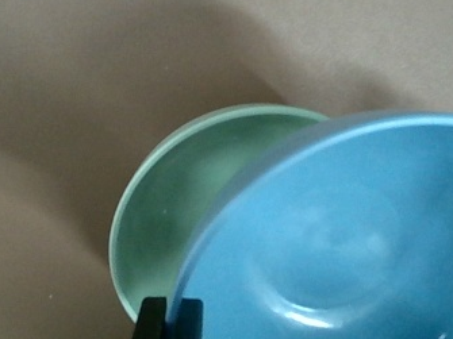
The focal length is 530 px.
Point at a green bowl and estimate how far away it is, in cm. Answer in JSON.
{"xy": [187, 170], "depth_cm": 25.5}
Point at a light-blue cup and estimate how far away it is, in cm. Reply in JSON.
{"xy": [418, 259], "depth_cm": 19.1}
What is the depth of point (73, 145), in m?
0.27
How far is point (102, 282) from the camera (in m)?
0.29
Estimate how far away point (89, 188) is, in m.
0.28
